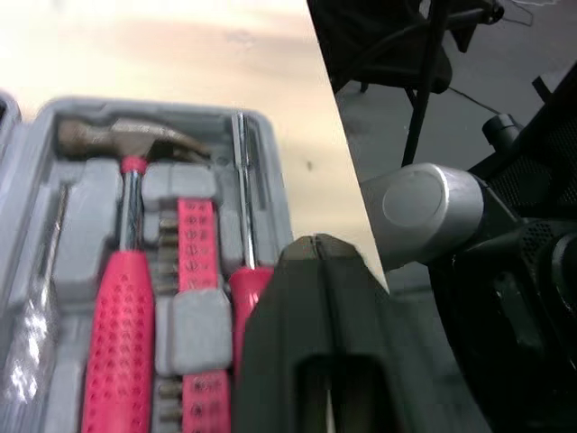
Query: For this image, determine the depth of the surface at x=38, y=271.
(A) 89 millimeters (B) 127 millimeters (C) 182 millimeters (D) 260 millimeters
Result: B
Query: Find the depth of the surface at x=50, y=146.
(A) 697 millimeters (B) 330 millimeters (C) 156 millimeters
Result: C
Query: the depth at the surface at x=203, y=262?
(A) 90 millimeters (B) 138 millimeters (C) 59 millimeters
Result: B
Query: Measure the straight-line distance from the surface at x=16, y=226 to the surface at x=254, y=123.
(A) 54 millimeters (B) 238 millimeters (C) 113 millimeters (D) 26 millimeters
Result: C
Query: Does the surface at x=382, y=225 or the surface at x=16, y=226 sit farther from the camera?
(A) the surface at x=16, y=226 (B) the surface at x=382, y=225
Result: B
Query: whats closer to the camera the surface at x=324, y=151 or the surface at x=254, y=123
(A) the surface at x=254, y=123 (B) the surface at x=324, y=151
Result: A
